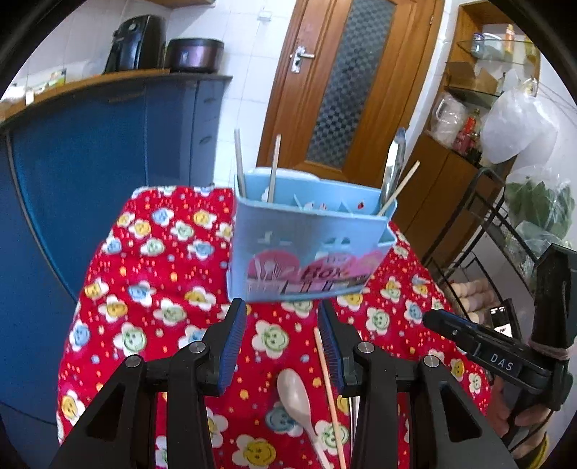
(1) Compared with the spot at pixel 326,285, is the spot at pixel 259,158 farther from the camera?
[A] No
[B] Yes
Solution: [B] Yes
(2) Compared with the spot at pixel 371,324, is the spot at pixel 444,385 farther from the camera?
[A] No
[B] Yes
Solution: [A] No
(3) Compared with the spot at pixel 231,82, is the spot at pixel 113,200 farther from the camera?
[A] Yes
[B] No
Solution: [B] No
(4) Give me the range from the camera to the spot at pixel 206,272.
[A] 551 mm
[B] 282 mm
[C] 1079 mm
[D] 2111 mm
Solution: [B] 282 mm
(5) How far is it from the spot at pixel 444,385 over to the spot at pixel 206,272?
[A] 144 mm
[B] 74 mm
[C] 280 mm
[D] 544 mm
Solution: [C] 280 mm
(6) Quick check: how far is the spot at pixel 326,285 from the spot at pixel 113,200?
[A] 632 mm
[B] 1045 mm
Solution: [A] 632 mm
